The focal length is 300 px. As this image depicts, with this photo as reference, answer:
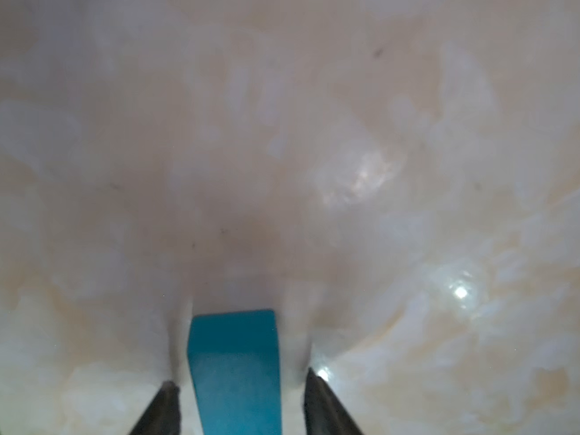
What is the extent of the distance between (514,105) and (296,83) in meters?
0.050

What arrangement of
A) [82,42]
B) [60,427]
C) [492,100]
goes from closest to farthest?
[82,42]
[492,100]
[60,427]

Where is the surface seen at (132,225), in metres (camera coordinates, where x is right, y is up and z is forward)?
(-0.041, -0.002, 0.072)

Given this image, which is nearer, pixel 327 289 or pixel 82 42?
pixel 82 42

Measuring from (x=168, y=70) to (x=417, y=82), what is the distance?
0.177ft

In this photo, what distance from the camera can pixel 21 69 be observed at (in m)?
0.054

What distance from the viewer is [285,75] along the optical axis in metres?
0.065

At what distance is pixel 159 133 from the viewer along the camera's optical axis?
0.212 feet

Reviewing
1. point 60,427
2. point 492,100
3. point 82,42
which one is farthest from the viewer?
point 60,427

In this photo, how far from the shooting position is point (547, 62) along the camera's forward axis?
7.5 cm

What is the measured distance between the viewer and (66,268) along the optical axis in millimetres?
73

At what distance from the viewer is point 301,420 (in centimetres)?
11.2

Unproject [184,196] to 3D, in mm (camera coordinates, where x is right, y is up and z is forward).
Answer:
(-27, 5, 71)

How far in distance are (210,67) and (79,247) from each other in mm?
54

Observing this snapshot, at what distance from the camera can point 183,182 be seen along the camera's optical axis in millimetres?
70

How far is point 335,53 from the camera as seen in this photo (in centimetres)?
6.6

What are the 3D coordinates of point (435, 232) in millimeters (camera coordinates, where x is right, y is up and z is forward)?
(38, -4, 88)

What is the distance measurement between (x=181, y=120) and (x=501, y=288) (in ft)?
0.333

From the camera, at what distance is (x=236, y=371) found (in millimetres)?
78

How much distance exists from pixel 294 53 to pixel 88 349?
0.098 meters

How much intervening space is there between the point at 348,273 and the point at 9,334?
0.104 metres

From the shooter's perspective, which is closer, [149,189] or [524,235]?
[149,189]
